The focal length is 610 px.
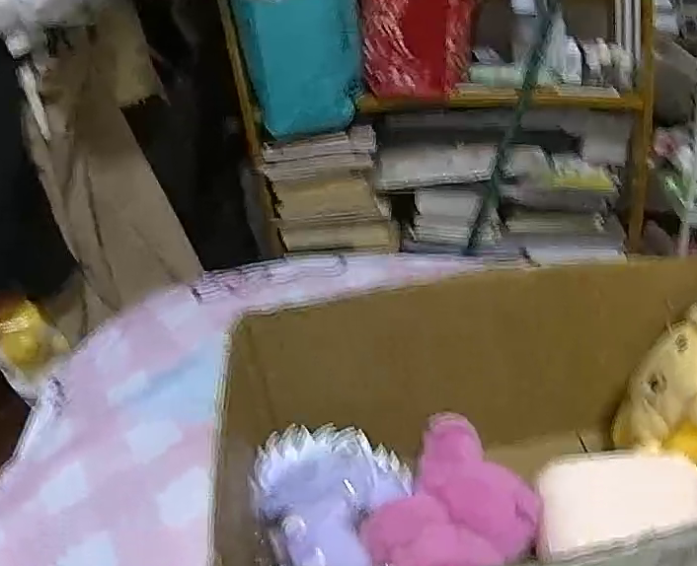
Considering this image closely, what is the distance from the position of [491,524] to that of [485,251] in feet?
3.072

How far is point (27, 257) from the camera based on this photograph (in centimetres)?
91.3

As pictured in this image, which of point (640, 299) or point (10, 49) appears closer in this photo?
point (640, 299)

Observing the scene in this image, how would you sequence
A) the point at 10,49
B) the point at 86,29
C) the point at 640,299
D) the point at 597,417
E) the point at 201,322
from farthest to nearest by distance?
the point at 86,29 > the point at 10,49 > the point at 201,322 > the point at 597,417 > the point at 640,299

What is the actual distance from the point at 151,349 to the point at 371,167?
2.180ft

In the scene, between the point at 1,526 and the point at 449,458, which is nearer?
the point at 449,458

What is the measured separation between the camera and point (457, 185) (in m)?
1.075

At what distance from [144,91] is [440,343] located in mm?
886

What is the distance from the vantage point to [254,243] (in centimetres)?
119.0

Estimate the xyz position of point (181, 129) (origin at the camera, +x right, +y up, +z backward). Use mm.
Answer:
(-306, 296, -1091)

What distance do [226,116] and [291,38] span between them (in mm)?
273

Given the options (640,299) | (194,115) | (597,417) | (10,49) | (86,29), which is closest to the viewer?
(640,299)

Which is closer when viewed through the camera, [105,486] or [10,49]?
[105,486]

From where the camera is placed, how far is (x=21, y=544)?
313 millimetres

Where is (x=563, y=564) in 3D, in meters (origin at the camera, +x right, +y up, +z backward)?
(0.059, -0.073, -0.143)

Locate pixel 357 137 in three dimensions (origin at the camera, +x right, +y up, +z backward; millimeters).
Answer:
(17, 252, -1028)

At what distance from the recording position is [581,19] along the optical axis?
107.0 cm

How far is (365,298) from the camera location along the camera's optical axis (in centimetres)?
26.5

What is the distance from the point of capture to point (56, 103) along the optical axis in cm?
86.4

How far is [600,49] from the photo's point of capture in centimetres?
98.0

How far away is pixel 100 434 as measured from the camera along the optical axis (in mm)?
389

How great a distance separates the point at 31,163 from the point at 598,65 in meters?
0.967

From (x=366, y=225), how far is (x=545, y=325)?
2.760 feet
